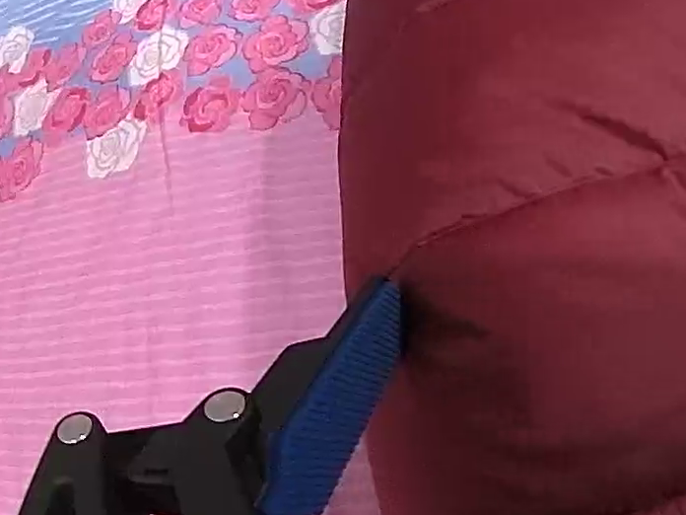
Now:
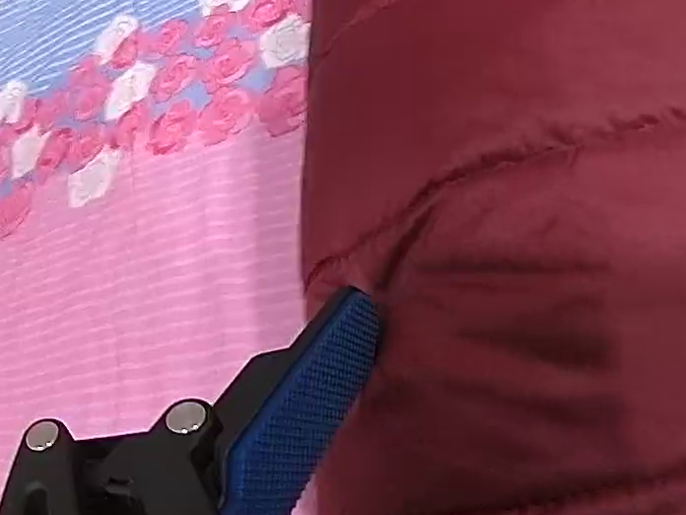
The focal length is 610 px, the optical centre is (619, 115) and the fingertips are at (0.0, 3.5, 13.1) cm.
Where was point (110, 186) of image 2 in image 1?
[137, 160]
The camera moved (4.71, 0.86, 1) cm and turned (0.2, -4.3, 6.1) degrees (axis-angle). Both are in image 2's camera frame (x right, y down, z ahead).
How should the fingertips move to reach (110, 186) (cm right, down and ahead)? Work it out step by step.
Match in image 1: (137, 160)
Lens distortion: too large to triangulate
Depth ≈ 21.3 cm
Right of the camera ≈ -24.2 cm
Down from the camera ≈ 3.4 cm
Offset = (right, down, depth) − fingertips = (-24.2, 3.4, 21.3) − (0.0, 3.5, 13.1) = (-24.2, -0.1, 8.2) cm
Is that point where the fingertips would close? no
